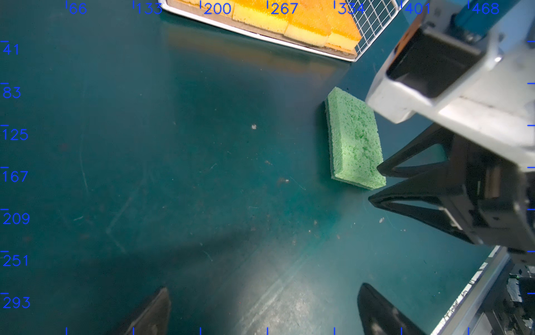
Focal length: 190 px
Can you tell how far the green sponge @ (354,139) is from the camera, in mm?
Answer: The depth is 222 mm.
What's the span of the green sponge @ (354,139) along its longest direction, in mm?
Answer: Roughly 114 mm at its longest.
